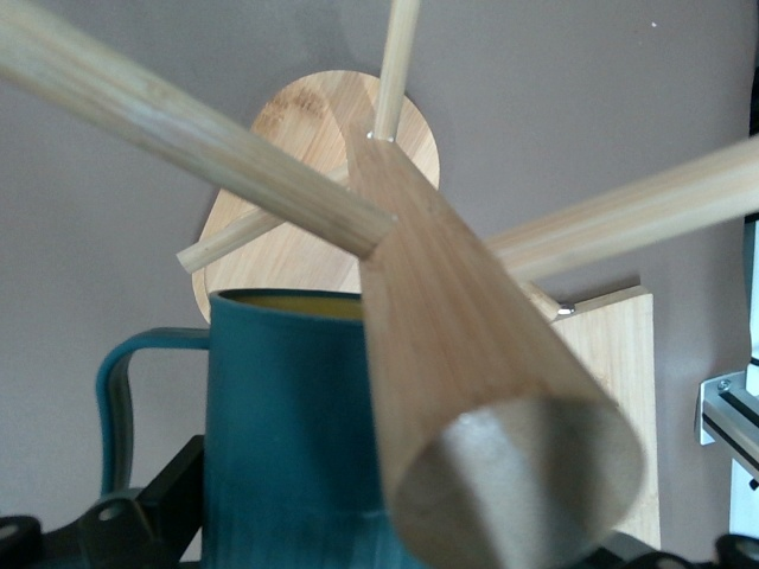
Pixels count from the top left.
Using the gripper's own axes, the move from the fingertips to the dark teal cup at (285, 428) is 10 mm to the left, 39 mm up and 65 mm back.
